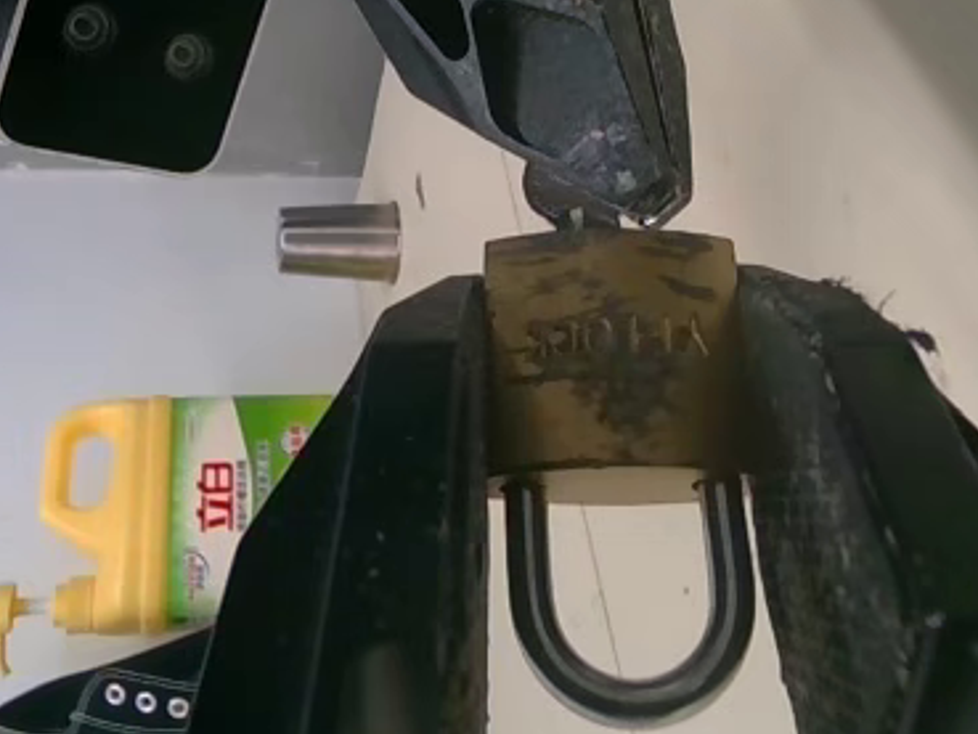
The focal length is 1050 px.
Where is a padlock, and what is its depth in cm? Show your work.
Pixel: (618, 377)
Opposite edges: (606, 228), (631, 728)
Apparent size = √((631 - 606)² + (728 - 228)²) = 501 px
True size ≈ 4.4 cm
Depth = focal length · true size / apparent size = 1050 · 4.4 / 501 = 9.2 cm
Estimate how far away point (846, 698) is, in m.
0.067
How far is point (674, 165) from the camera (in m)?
0.103
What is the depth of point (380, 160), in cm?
74.0
